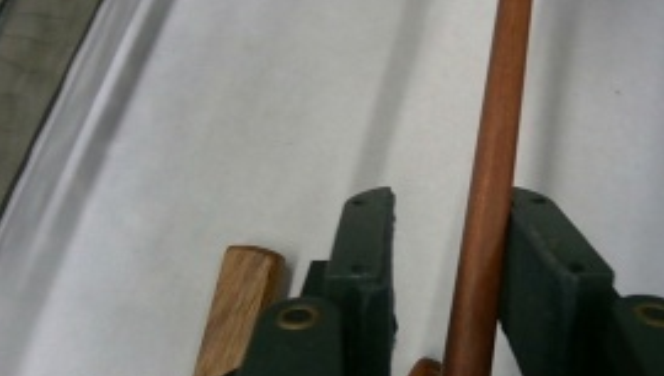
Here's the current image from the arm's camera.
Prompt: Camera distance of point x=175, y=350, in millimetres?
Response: 154 mm

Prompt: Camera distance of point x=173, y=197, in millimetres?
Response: 168 mm

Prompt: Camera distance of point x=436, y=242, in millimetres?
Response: 148 mm

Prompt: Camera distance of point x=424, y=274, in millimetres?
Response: 146 mm

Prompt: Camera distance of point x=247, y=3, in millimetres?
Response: 184 mm

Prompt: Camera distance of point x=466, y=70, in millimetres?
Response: 162 mm

